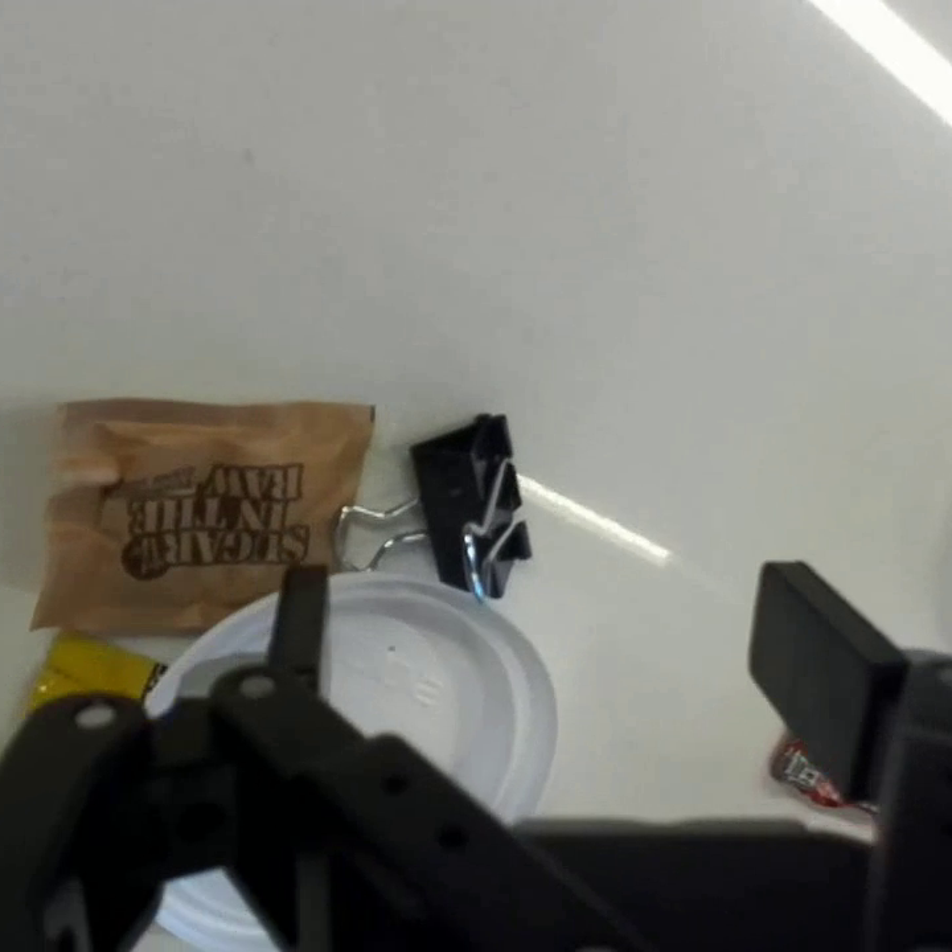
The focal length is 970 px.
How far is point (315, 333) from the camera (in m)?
0.184
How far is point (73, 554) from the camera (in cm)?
17.1
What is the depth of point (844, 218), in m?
0.209
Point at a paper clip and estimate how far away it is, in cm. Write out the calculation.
Position in the image: (450, 497)
Edge pixels: (333, 536), (520, 501)
Apparent size = √((520 − 333)² + (536 − 501)²) = 190 px
True size ≈ 3.9 cm
Depth = focal length × true size ÷ apparent size = 970 × 3.9 ÷ 190 = 19.9 cm
